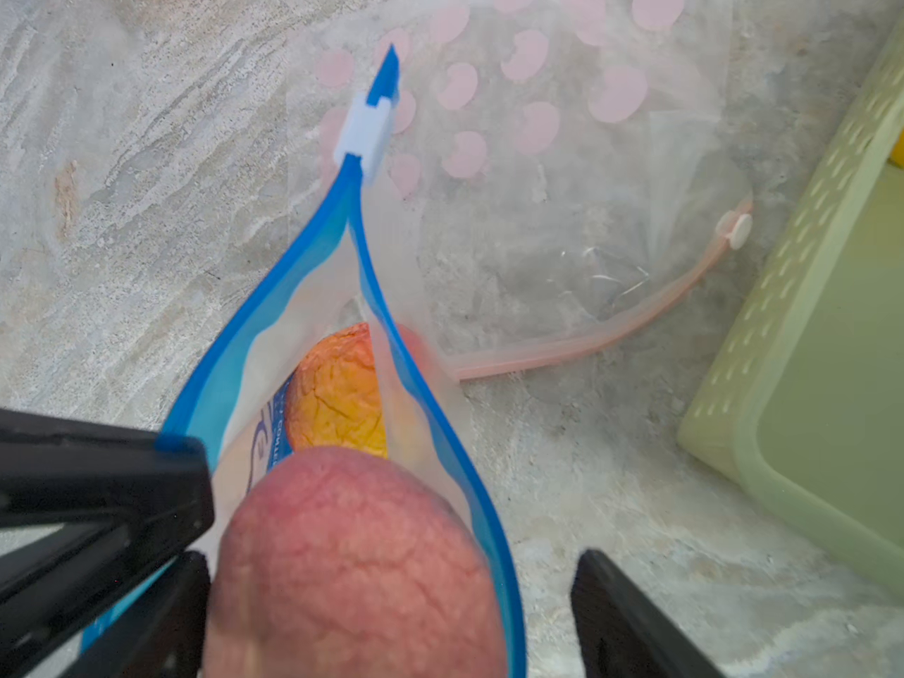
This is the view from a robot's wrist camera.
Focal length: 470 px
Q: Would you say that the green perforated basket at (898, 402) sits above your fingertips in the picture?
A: yep
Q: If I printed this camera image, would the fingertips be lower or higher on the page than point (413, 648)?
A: higher
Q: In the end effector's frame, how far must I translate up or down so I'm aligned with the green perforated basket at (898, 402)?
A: down by 3.8 cm
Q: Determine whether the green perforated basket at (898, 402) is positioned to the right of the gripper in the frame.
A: yep
